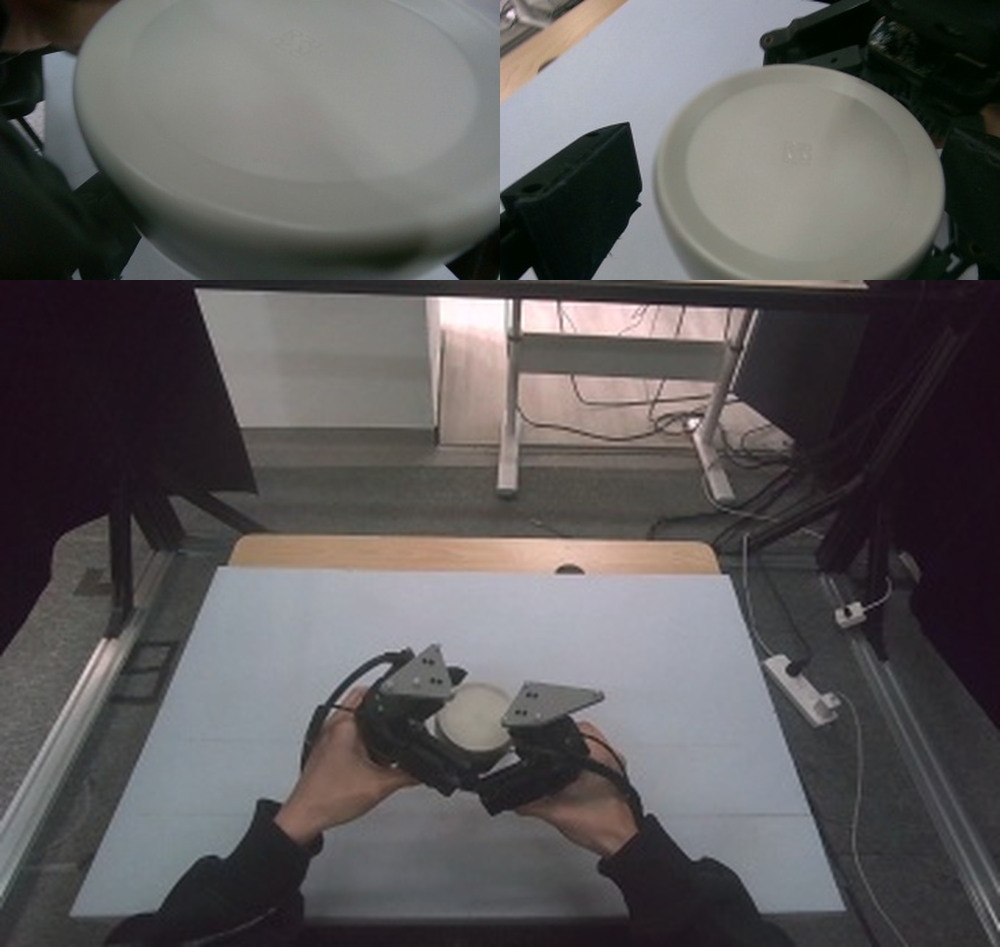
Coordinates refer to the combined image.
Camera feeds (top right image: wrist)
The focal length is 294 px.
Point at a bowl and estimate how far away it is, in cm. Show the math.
Location: (800, 183)
Endpoints: (656, 194), (943, 194)
Size in pixels = 943 − 656 = 287 px
True size ≈ 7.1 cm
Depth = focal length × true size / size in pixels = 294 × 7.1 / 287 = 7.3 cm
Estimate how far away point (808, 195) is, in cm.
7.5
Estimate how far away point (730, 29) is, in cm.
40.4
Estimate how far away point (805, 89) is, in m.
0.092
